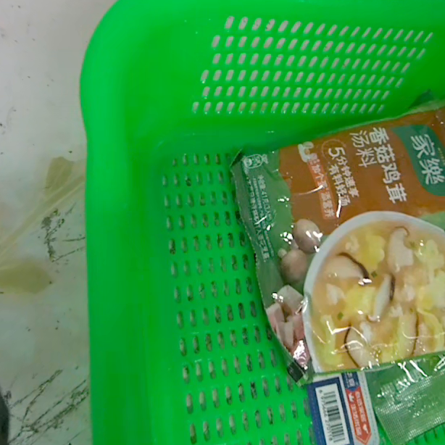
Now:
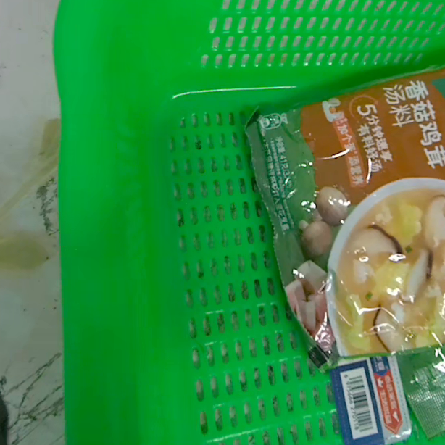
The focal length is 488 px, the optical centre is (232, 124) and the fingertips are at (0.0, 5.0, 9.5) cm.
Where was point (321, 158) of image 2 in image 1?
[297, 194]
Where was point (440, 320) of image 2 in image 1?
[402, 338]
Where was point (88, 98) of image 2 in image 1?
[108, 134]
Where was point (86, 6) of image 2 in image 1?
[108, 59]
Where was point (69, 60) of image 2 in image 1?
[93, 104]
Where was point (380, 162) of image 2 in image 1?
[348, 197]
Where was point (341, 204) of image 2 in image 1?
[315, 235]
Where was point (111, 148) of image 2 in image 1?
[126, 176]
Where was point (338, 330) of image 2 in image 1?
[314, 347]
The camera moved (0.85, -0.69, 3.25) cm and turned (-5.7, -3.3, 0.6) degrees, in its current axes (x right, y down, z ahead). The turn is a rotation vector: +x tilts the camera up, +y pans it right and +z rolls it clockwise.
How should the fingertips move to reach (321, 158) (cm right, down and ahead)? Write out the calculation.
In image 1: (297, 194)
Lens distortion: small, but non-square pixels can throw off triangulation
Depth by eye ≈ 24.4 cm
Right of the camera = (x - centre x) × depth / focal length = (321 - 232) × 24.4 / 488 = 4.5 cm
Down from the camera = (y - centre y) × depth / focal length = (158 - 124) × 24.4 / 488 = 1.7 cm
From the fingertips = (right, down, depth) - fingertips = (4.5, 1.7, 24.4) - (0.0, 5.0, 9.5) = (4.5, -3.3, 14.9) cm
Would closing now pinch that exact spot? no
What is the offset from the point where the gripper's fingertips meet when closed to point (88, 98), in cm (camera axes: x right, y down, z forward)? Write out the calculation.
In image 1: (108, 134)
Lens distortion: small
Corrected for the turn = (108, 134) rotated by (5.7, 3.3, -0.6) degrees = (137, 87)
Parallax in x = 137 - 88 = 49 px
Pixels from centre = 137 - 232 = -95 px
Depth = (focal length × move right - pixels from centre × move ahead) / parallax = (488 × 0.85 - (-95) × 3.25) / 49 = (414.8 - (-308.75)) / 49 = 723.55 / 49 = 14.8 cm
Right of the camera = (x - centre x) × depth / focal length = (88 - 232) × 14.8 / 488 = -4.4 cm
Down from the camera = (y - centre y) × depth / focal length = (98 - 124) × 14.8 / 488 = -0.8 cm
From the fingertips = (right, down, depth) - fingertips = (-4.4, -0.8, 14.8) - (0.0, 5.0, 9.5) = (-4.4, -5.8, 5.3) cm
Would closing now pinch that exact spot? no
